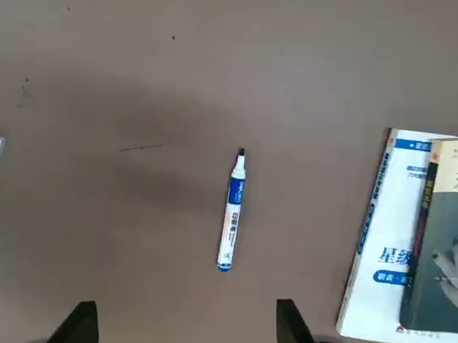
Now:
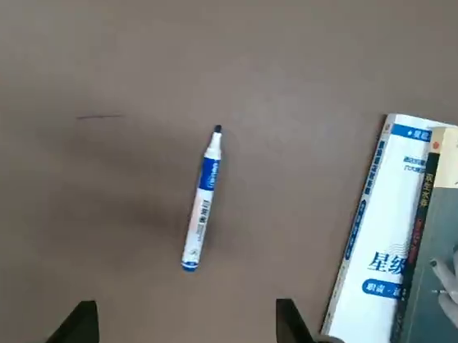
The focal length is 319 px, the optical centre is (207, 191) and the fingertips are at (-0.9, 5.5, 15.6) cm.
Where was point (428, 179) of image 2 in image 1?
[428, 185]
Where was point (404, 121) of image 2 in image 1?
[406, 135]
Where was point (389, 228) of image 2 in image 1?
[395, 226]
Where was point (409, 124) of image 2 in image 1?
[410, 138]
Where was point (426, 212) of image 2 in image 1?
[427, 213]
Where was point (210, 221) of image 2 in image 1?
[239, 229]
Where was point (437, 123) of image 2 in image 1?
[437, 135]
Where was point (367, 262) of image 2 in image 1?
[377, 256]
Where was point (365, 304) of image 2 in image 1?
[376, 290]
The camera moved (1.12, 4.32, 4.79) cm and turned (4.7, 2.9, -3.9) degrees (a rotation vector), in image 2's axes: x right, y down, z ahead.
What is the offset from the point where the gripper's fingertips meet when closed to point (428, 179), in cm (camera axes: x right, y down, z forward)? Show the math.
Match in image 1: (428, 185)
Lens distortion: small
With the camera's turn undone = (428, 185) rotated by (-4.7, -2.9, 3.9) degrees = (405, 225)
Disparity in y = 225 − 179 = 46 px
Pixels from centre = 225 − 191 = 34 px
Depth = (focal length × move down − pixels from centre × move ahead) ÷ disparity = (319 × 4.32 − 34 × 4.79) ÷ 46 = (1378.08 − 162.86) ÷ 46 = 1215.22 ÷ 46 = 26.4 cm
Right of the camera ≈ 18.5 cm
Down from the camera ≈ -1.1 cm
Offset = (right, down, depth) − fingertips = (18.5, -1.1, 26.4) − (-0.9, 5.5, 15.6) = (19.4, -6.6, 10.8) cm
Between the fingers? no
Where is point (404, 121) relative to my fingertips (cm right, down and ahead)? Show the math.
Match in image 1: (406, 135)
Lens distortion: small
With the camera's turn undone = (406, 135) rotated by (-4.7, -2.9, 3.9) degrees = (385, 175)
Disparity in y = 175 − 121 = 54 px
Pixels from centre = 175 − 191 = -16 px
Depth = (focal length × move down − pixels from centre × move ahead) ÷ disparity = (319 × 4.32 − (-16) × 4.79) ÷ 54 = (1378.08 − (-76.64)) ÷ 54 = 1454.72 ÷ 54 = 26.9 cm
Right of the camera ≈ 16.8 cm
Down from the camera ≈ -6.1 cm
Offset = (right, down, depth) − fingertips = (16.8, -6.1, 26.9) − (-0.9, 5.5, 15.6) = (17.7, -11.6, 11.3) cm
Between the fingers? no
